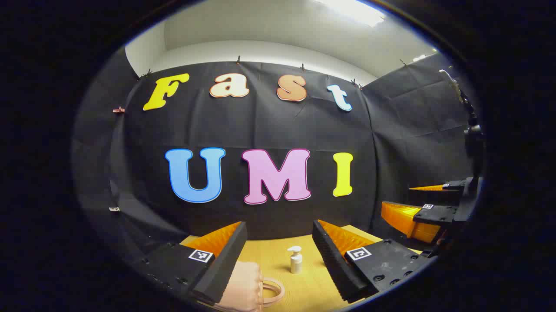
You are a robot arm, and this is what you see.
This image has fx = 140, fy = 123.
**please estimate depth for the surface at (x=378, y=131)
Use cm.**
About 90.2 centimeters from the camera.

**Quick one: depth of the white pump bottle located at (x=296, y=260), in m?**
Close to 0.375 meters.

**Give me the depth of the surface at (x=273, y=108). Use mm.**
776 millimeters or so.

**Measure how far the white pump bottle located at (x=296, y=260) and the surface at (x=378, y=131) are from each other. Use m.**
Roughly 1.106 meters.

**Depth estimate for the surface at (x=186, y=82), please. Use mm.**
Looks like 676 millimeters.

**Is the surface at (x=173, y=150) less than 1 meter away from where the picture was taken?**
Yes

